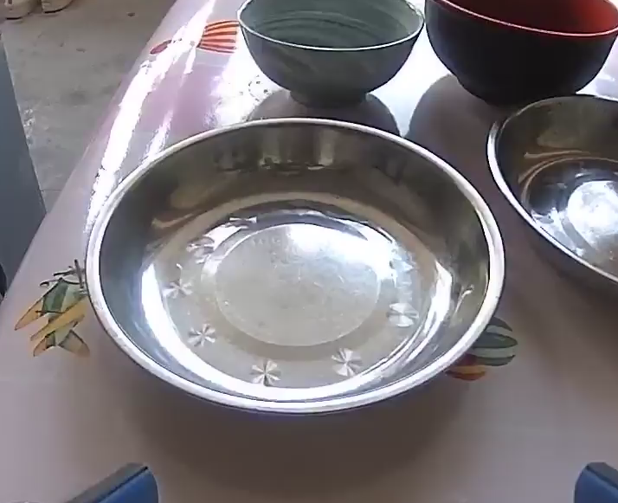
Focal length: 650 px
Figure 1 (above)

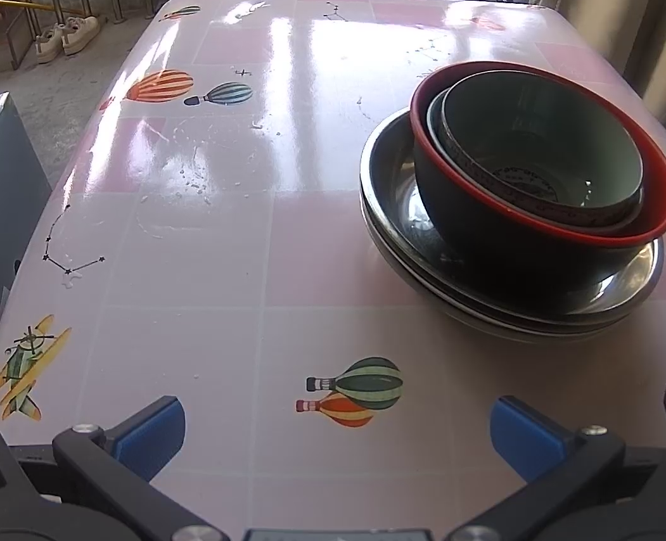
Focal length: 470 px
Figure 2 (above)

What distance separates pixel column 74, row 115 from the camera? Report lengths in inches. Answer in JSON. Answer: {"estimate_in": 51.0}
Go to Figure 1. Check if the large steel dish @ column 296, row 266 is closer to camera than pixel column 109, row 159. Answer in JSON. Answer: {"estimate": true}
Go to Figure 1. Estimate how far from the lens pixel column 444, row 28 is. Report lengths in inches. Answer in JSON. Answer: {"estimate_in": 16.9}
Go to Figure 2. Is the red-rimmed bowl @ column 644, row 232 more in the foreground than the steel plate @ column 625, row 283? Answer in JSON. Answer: {"estimate": true}
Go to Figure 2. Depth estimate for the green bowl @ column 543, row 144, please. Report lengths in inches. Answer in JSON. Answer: {"estimate_in": 11.0}
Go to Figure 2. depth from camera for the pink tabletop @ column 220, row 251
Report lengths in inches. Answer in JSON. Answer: {"estimate_in": 12.3}
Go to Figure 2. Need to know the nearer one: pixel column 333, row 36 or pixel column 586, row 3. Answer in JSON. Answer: {"estimate": "pixel column 333, row 36"}
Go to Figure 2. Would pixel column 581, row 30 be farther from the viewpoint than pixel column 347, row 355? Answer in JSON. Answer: {"estimate": true}
